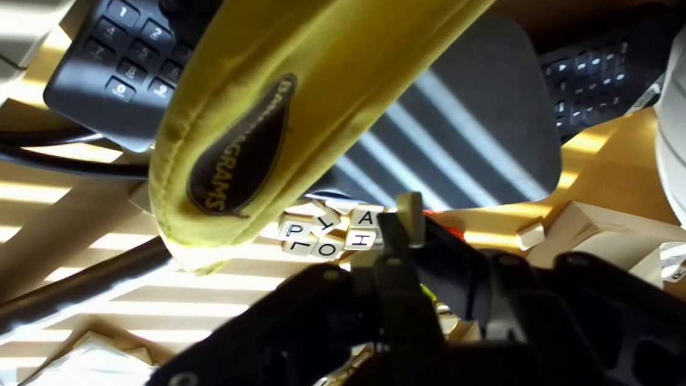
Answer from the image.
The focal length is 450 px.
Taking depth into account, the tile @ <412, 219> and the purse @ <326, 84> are 53 millimeters apart.
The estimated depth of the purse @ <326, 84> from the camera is 147 millimeters.
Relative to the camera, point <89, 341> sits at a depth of 288 millimeters.
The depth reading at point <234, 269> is 291 millimeters.
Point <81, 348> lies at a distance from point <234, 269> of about 112 millimeters.
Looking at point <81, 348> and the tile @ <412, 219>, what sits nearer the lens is the tile @ <412, 219>.
